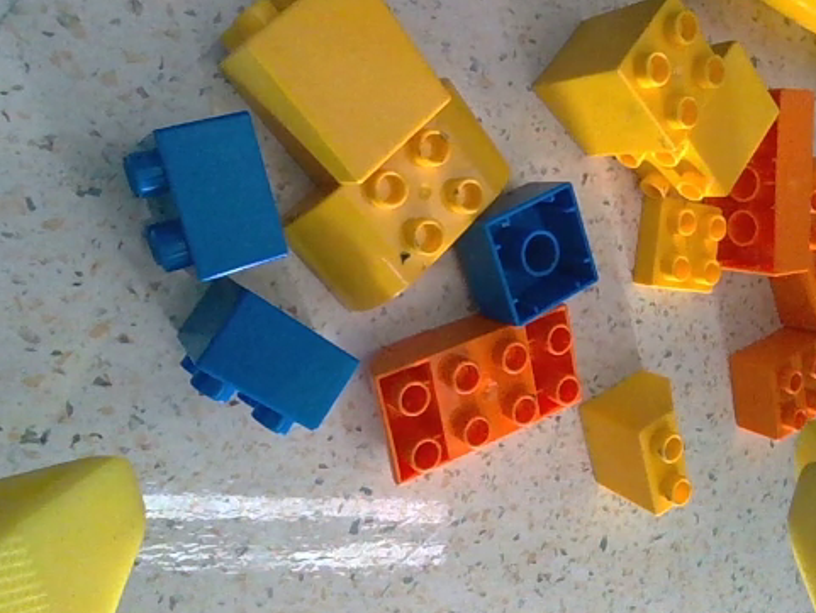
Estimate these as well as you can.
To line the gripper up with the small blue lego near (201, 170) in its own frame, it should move 2.1 in left and 1.1 in up.
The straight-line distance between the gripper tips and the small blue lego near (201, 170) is 3.2 in.
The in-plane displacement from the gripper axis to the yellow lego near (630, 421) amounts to 2.1 in right and 2.8 in down.
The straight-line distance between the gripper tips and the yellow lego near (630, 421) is 5.2 in.
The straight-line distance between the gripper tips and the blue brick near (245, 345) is 2.6 in.
